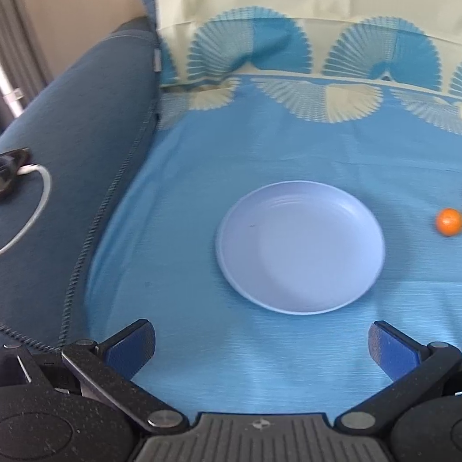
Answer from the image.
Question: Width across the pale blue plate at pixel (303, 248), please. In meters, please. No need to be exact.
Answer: 0.20

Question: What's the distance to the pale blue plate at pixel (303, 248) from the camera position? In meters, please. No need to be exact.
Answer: 0.40

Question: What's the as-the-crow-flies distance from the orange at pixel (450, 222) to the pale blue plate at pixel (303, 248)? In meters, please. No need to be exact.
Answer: 0.20

